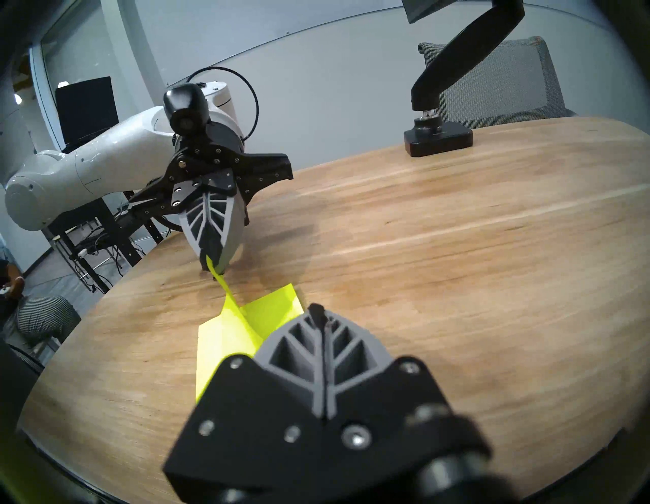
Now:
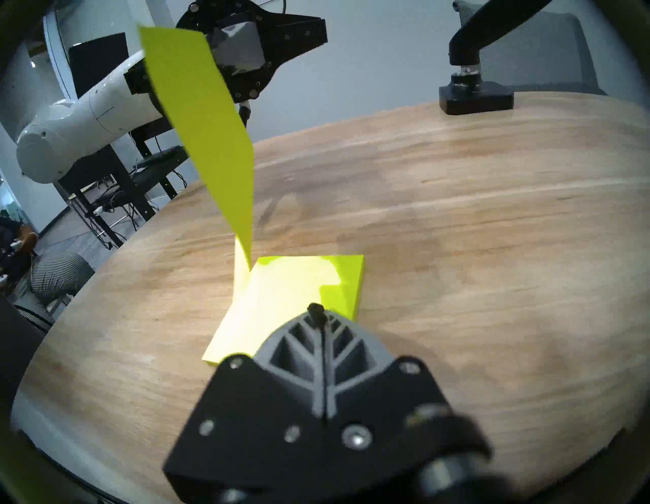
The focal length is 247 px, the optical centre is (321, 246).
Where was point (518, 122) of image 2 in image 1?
[476, 159]
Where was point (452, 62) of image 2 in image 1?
[414, 108]
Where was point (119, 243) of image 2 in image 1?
[103, 286]
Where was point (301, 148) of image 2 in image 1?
[280, 193]
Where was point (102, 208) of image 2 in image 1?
[86, 251]
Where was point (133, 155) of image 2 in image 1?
[118, 197]
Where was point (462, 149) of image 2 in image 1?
[422, 189]
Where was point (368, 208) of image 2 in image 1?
[338, 249]
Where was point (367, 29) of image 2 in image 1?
[340, 75]
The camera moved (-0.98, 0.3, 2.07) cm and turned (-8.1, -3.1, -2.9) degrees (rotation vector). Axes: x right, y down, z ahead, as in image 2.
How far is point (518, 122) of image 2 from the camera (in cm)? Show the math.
In image 1: (476, 159)
Lens distortion: too large to triangulate
Depth ≈ 25.3 cm
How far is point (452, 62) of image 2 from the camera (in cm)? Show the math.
In image 1: (414, 108)
Lens distortion: too large to triangulate
Depth ≈ 32.0 cm
